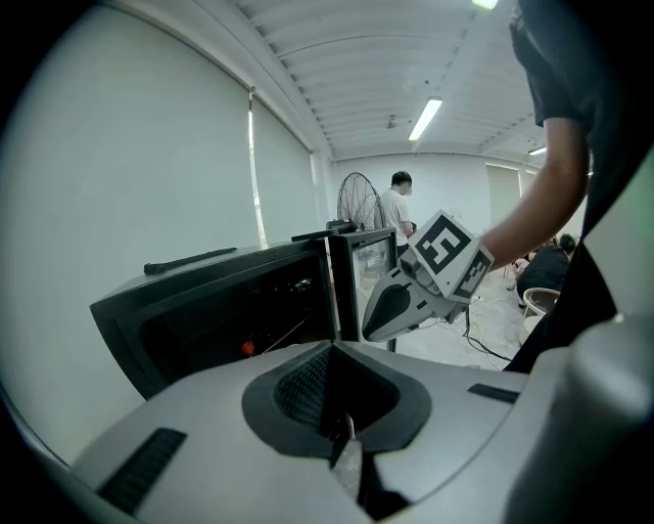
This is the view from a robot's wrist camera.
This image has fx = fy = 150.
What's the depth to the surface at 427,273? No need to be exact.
That's 0.17 m.
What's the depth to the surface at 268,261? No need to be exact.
That's 0.23 m.
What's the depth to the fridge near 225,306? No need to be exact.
That's 0.39 m.
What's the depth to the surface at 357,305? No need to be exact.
That's 0.36 m.
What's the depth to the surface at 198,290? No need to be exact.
That's 0.14 m.
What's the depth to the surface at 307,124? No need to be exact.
That's 2.13 m.
